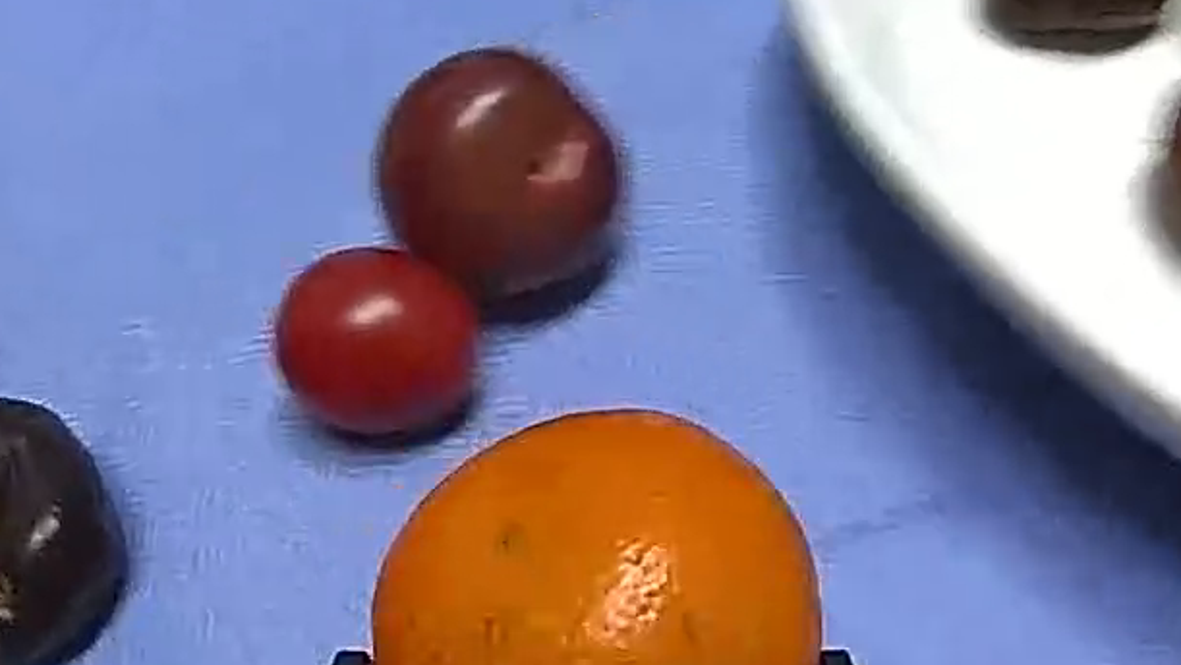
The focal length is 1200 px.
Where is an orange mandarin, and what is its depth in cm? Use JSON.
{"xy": [594, 629], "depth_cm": 10.1}
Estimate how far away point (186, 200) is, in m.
0.228
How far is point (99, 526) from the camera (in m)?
0.164
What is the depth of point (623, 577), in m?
0.103
